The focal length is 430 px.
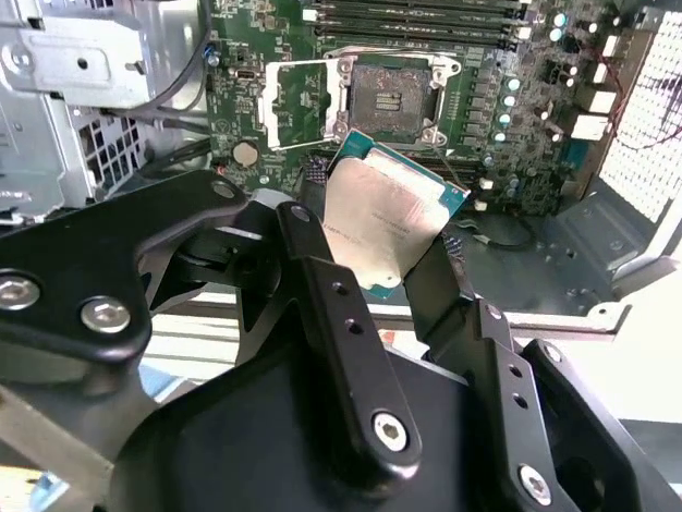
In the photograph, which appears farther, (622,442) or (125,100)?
(125,100)

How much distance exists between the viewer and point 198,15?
1.002 feet

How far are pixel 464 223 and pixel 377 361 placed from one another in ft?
1.04

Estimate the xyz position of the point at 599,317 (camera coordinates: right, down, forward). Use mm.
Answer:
(156, 37, 259)

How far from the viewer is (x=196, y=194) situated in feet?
0.32

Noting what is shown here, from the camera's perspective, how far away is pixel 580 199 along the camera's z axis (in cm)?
34.3

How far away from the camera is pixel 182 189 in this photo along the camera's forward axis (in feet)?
0.32

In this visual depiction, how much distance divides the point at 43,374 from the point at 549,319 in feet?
0.86

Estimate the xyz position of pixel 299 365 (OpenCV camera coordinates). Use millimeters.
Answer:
(-7, 19, 74)

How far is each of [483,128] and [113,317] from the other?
13.23 inches

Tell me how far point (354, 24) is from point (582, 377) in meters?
0.28

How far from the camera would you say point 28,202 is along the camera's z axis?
279 millimetres

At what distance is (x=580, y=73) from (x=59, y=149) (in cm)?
36.9

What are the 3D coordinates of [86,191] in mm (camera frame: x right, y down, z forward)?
(-177, -45, 298)

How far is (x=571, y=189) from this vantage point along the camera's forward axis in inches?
13.62

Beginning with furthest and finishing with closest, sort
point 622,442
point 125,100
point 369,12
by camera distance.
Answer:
point 369,12 > point 125,100 > point 622,442

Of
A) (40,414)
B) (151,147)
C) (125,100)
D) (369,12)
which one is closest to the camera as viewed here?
(40,414)

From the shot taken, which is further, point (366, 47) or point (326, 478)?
point (366, 47)

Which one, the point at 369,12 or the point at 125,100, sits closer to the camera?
the point at 125,100

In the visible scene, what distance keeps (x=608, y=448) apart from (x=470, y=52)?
298 mm

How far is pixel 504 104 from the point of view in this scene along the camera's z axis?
325mm

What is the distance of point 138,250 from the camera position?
0.250ft

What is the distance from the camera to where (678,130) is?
0.25 meters
